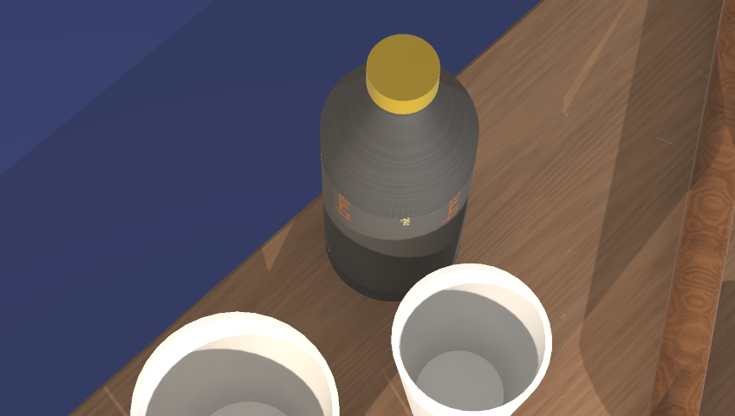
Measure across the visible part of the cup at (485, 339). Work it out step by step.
True size: about 7.1 cm
Edge pixels: (392, 339), (551, 339)
Size in the image = 551 - 392 = 159 px
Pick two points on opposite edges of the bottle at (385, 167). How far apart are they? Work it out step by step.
True size: about 6.7 cm
Edge pixels: (321, 167), (473, 167)
Size in the image = 473 - 321 = 152 px
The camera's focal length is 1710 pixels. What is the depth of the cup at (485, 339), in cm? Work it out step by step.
Depth = focal length * true size / size in the image = 1710 * 7.1 / 159 = 76.4 cm
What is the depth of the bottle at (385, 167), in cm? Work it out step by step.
Depth = focal length * true size / size in the image = 1710 * 6.7 / 152 = 75.4 cm
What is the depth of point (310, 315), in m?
0.87
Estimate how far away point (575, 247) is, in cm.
88.0
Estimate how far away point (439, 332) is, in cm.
82.8
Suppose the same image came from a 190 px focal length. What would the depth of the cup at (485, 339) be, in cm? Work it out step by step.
Depth = focal length * true size / size in the image = 190 * 7.1 / 159 = 8.5 cm
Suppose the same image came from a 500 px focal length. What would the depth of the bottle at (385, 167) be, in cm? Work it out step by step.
Depth = focal length * true size / size in the image = 500 * 6.7 / 152 = 22.0 cm
